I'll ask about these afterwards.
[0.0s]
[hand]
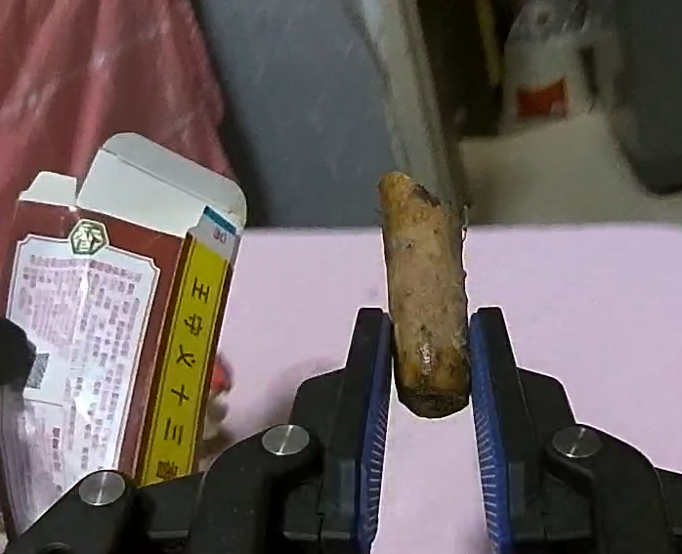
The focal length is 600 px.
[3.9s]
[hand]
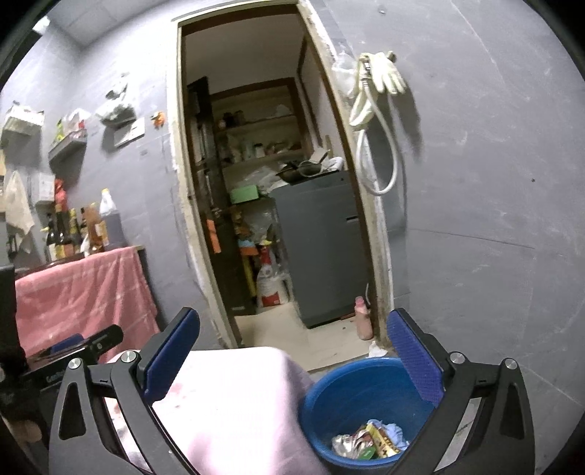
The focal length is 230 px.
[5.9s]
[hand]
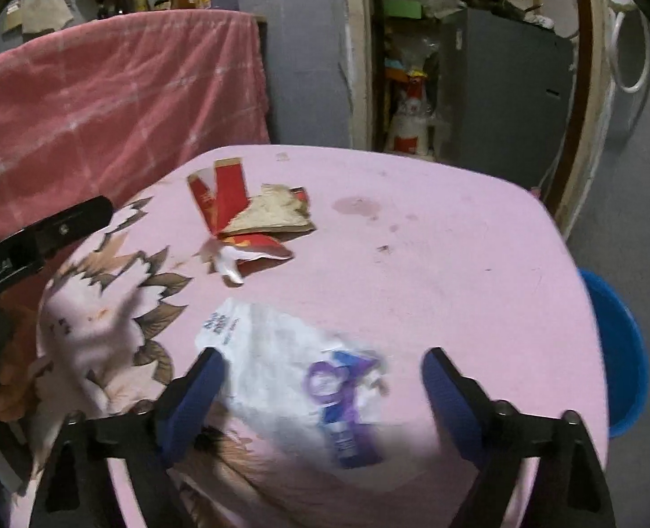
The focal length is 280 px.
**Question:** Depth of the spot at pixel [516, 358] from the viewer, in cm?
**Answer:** ~11.1 centimetres

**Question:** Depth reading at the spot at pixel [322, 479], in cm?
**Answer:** ~8.0 centimetres

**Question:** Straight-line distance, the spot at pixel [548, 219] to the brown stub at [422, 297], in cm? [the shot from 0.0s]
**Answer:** ~114.5 centimetres

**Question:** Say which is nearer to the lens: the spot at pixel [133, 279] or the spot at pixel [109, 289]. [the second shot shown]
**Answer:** The spot at pixel [109, 289]

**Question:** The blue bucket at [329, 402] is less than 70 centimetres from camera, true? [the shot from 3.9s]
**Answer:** Yes

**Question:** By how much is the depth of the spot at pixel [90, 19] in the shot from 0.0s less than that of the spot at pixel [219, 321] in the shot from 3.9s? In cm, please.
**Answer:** 34.5 centimetres

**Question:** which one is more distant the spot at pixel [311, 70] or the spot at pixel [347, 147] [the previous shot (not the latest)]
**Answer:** The spot at pixel [311, 70]

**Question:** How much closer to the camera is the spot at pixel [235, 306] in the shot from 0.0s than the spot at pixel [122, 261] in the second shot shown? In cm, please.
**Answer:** 27.0 centimetres

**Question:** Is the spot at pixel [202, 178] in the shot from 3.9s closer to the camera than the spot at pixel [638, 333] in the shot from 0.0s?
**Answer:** No

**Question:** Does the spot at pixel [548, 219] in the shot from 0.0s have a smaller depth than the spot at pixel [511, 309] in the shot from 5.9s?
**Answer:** No

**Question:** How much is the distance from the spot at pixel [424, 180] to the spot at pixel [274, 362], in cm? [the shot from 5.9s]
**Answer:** ~21.7 centimetres

